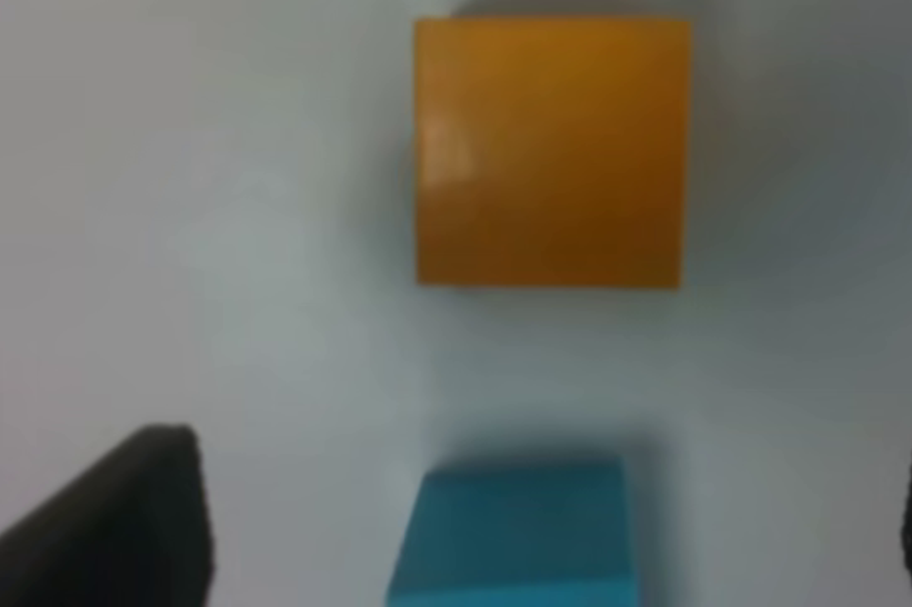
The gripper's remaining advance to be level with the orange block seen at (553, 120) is 52 mm.
